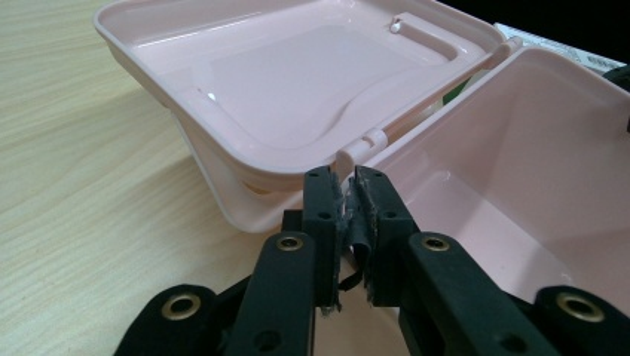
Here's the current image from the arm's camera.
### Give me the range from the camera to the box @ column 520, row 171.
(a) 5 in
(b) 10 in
b

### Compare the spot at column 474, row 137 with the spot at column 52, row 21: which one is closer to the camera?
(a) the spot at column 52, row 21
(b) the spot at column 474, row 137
b

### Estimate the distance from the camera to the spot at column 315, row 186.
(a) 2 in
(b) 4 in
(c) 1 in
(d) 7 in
b

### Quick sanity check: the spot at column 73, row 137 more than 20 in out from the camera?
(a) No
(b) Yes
a

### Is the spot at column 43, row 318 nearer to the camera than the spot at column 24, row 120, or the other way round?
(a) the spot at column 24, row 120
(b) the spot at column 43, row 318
b

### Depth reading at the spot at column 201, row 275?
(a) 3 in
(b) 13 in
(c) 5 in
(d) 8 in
d

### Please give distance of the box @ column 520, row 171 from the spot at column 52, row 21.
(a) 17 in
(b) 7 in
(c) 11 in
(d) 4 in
a

